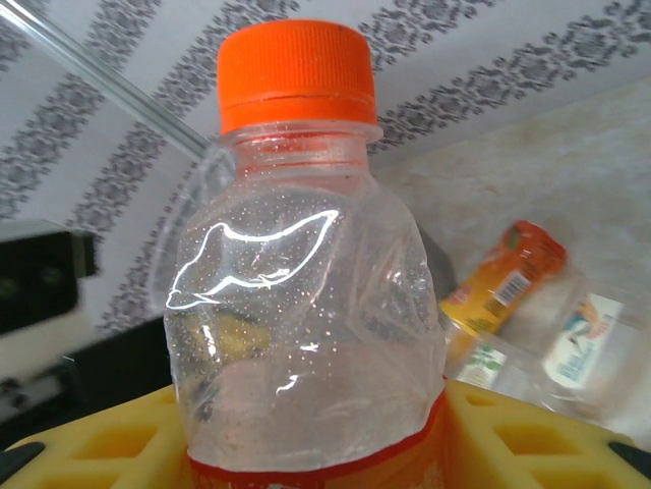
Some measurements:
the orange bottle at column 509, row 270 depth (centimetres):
38.7
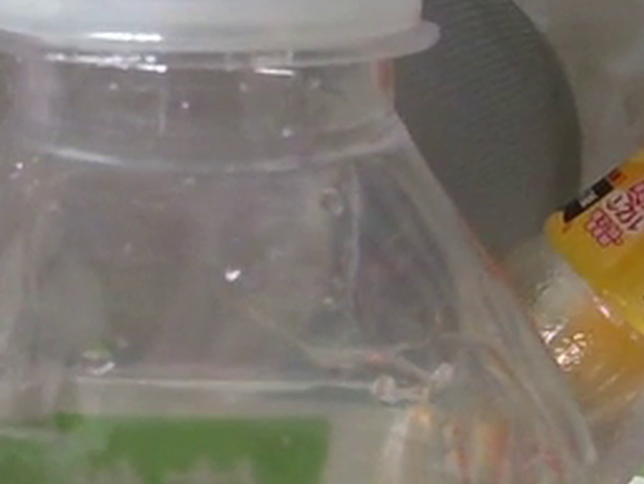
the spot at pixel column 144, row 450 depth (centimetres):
6.4
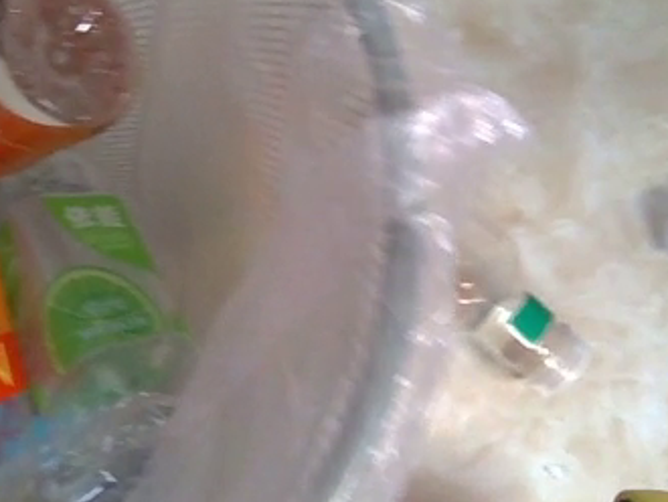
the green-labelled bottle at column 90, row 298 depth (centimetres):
29.8
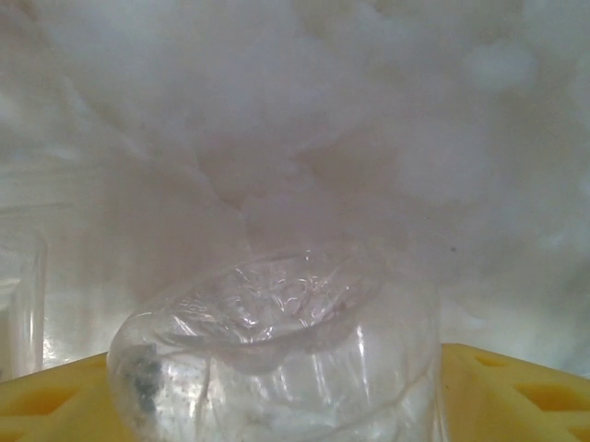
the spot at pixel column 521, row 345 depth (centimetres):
11.7
